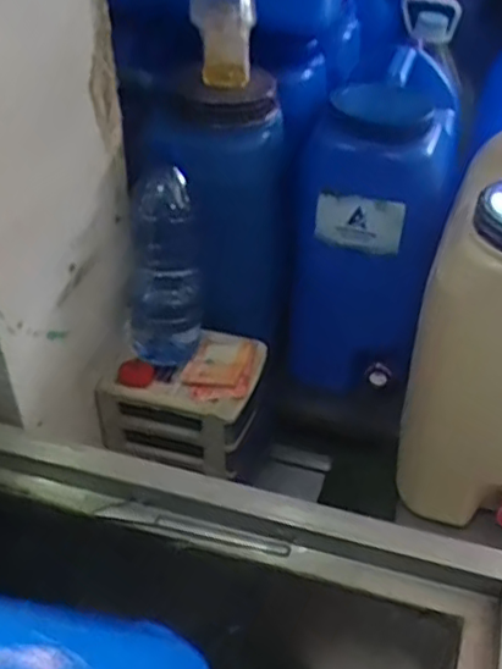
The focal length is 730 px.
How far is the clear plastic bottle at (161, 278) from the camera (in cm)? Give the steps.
Opposite edges: (166, 164), (165, 368)
Physical span ≈ 22.6 cm
Span in the image = √((166 - 165)² + (368 - 164)²) = 204 px
Distance = focal length × physical span / span in the image = 730 × 22.6 / 204 = 80.9 cm
